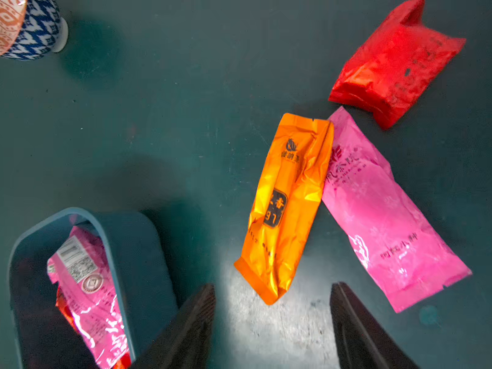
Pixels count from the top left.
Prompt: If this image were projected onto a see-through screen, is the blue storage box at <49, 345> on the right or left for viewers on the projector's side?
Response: Left.

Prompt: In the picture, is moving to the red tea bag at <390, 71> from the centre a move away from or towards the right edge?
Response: Towards.

